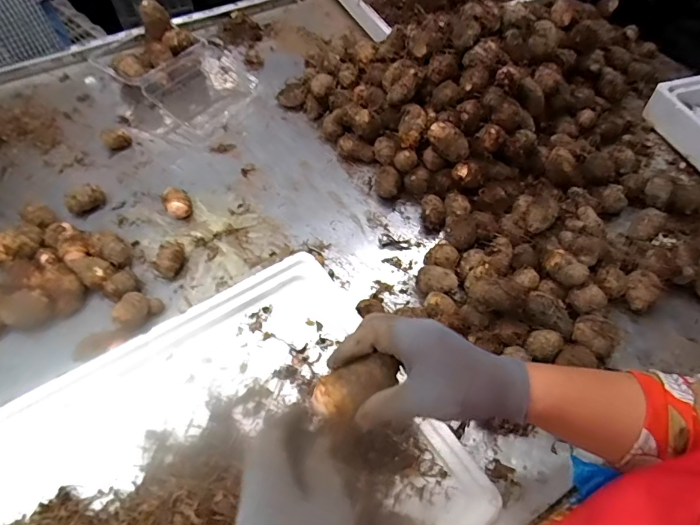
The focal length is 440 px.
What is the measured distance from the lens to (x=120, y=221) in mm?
668

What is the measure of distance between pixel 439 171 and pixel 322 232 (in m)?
0.201

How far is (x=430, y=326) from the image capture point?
346 millimetres

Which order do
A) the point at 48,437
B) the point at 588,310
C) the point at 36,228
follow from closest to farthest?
the point at 48,437 → the point at 588,310 → the point at 36,228

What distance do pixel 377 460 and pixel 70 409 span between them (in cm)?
33.6

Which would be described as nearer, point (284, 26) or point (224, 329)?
point (224, 329)

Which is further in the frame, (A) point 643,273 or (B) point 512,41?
(B) point 512,41

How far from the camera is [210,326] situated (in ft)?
1.809

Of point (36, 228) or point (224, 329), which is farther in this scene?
point (36, 228)

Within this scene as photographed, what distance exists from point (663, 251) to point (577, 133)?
0.232 metres

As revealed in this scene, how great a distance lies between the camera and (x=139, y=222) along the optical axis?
0.671 meters

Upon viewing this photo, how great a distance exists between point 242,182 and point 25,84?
1.566 feet

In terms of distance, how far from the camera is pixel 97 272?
0.583 meters

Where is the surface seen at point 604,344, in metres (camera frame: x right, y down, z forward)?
(0.302, 0.097, 0.505)

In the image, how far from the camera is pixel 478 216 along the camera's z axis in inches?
24.49

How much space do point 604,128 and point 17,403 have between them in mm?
884

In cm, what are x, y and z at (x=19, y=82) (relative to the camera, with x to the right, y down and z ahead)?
(-59.7, -32.5, 84.9)

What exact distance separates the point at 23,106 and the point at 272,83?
42.8 cm

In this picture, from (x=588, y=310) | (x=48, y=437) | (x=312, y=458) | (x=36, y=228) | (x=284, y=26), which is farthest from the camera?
(x=284, y=26)

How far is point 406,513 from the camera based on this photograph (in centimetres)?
42.7

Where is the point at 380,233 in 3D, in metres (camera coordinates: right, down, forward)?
(0.047, -0.042, 0.656)

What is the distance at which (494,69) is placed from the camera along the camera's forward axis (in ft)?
2.050

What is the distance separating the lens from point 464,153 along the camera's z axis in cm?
63.1
